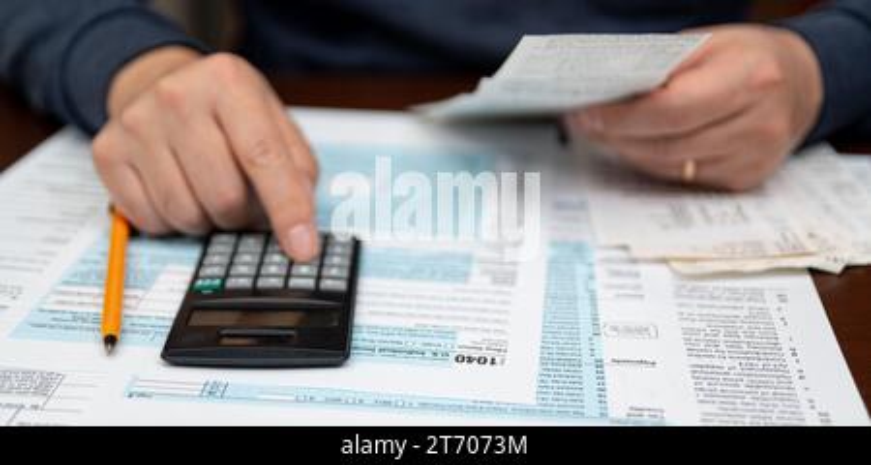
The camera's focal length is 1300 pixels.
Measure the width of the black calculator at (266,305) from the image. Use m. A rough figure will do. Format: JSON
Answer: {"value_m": 0.08}
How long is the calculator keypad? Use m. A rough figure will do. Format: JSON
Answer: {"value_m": 0.07}
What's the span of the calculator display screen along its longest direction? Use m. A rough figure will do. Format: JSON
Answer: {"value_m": 0.06}
